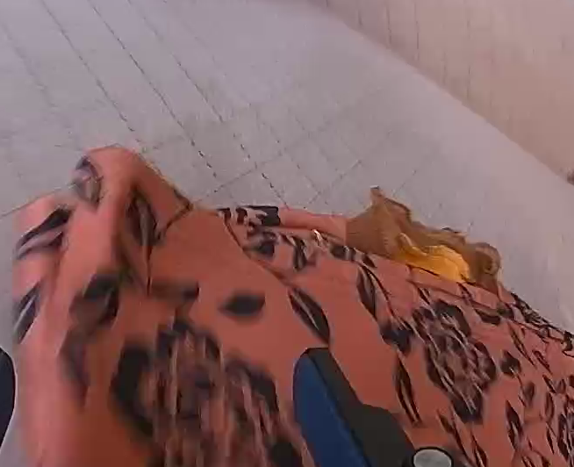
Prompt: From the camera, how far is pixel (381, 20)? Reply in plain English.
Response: In camera coordinates, pixel (381, 20) has a depth of 583mm.

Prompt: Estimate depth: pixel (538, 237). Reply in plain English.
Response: The range from the camera to pixel (538, 237) is 562mm.

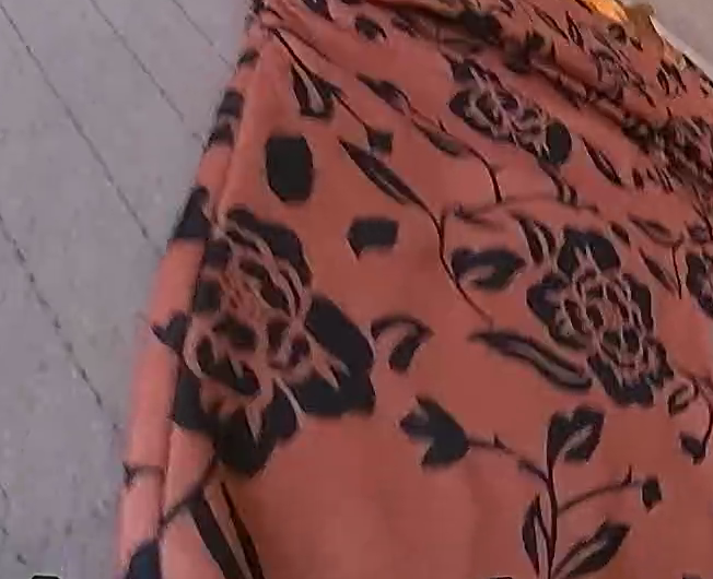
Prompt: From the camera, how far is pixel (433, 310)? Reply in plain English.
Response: In camera coordinates, pixel (433, 310) has a depth of 197mm.

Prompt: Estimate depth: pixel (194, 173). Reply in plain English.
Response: The range from the camera to pixel (194, 173) is 195mm.

